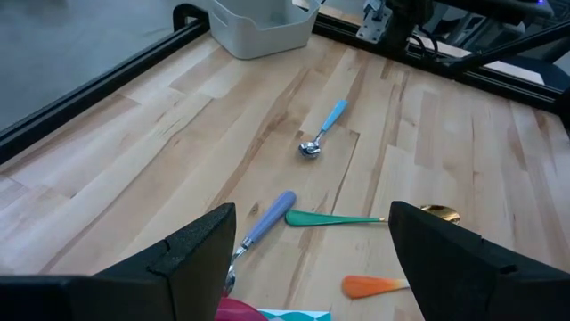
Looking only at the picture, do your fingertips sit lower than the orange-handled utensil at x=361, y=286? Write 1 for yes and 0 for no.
0
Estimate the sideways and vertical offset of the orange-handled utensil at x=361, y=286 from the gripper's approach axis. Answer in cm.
6.3 cm to the right, 15.9 cm down
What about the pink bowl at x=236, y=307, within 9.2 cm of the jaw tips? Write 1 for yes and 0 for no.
0
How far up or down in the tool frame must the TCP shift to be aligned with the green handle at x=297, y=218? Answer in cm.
11.6 cm down
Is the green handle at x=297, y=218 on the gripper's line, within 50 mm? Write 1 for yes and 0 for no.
0
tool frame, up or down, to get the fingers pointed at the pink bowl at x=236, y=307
Down
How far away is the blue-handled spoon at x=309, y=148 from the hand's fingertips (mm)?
About 287 mm
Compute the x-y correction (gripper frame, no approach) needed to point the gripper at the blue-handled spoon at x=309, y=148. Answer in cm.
1.9 cm to the right, 6.0 cm down
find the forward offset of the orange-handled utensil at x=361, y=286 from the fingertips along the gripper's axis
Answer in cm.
About 13.2 cm
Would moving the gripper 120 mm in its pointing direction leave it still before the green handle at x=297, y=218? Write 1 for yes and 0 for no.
1
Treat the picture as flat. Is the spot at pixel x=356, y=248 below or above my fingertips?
Below
